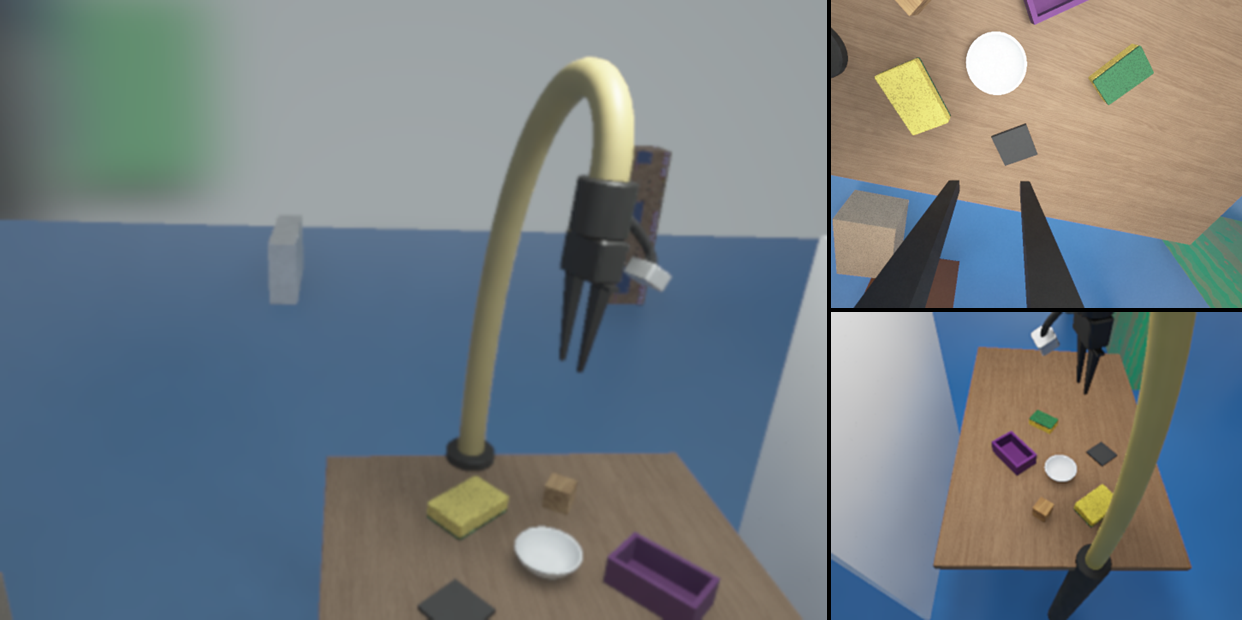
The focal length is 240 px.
the surface at x=1000, y=229 range from camera (mm) = 1693
the surface at x=863, y=249 to the sponge at pixel x=914, y=96 depth separation (mm) = 897
camera-to-bowl at pixel x=996, y=62 distance (mm) = 404
the tile at pixel x=1014, y=144 depth value (mm) = 488
camera depth of the surface at x=1091, y=196 (mm) = 607
the surface at x=871, y=226 behind the surface at x=1111, y=116 (depth) (mm) = 704
the sponge at pixel x=914, y=96 ↔ the bowl at pixel x=996, y=62 distance (mm) = 150
the tile at pixel x=1014, y=144 to the surface at x=871, y=226 dist (mm) = 1172
